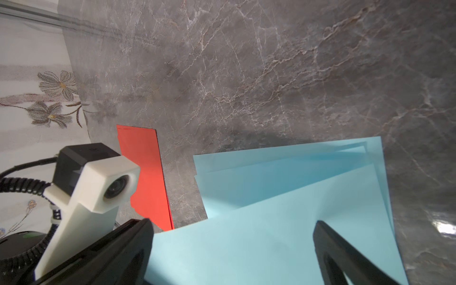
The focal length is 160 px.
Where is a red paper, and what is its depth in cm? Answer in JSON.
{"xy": [138, 141], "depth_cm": 32.4}
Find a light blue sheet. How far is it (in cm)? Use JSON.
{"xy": [233, 188], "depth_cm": 18.2}
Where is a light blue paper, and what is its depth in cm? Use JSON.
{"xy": [209, 162], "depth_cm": 19.9}
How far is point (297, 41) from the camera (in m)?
0.117
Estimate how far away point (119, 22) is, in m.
0.281
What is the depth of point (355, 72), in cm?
10.0
